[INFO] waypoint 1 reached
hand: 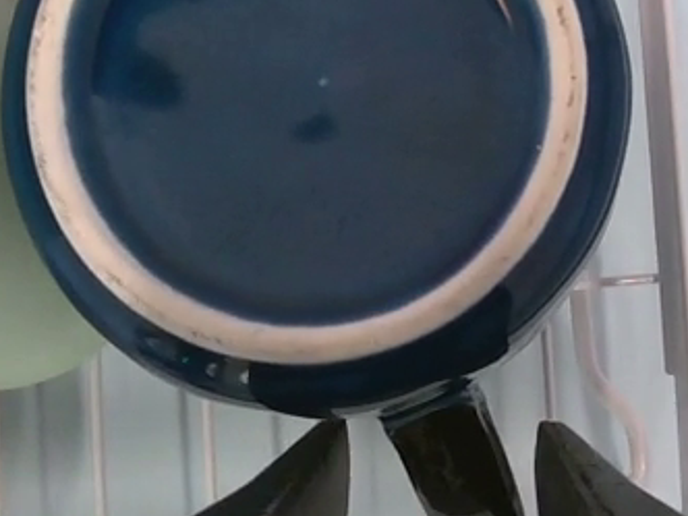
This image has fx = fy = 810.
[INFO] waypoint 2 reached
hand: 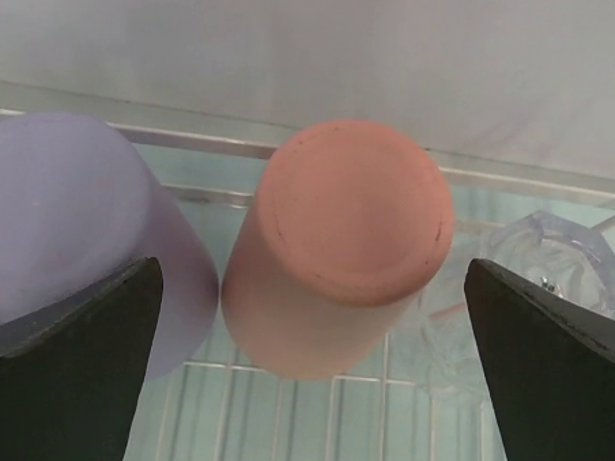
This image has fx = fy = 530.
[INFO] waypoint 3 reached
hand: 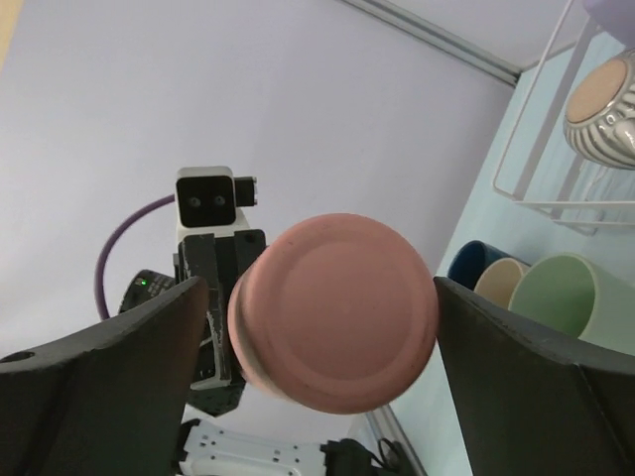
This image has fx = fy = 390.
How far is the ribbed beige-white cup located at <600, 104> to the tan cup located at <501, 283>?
around 0.197 meters
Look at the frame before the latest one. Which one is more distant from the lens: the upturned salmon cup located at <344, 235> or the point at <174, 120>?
the point at <174, 120>
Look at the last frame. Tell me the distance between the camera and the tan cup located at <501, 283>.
around 0.430 meters
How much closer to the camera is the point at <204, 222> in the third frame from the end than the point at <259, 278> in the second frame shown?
0.053 meters
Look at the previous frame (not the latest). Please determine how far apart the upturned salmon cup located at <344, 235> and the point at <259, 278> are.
around 0.035 meters
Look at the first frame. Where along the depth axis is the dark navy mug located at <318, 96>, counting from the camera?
around 0.122 meters
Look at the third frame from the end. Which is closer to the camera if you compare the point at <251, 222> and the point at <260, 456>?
the point at <251, 222>
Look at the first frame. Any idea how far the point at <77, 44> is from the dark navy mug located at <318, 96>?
around 0.034 meters
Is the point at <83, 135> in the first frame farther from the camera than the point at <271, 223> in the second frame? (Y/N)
N
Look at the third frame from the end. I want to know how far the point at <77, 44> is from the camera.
around 0.122 meters
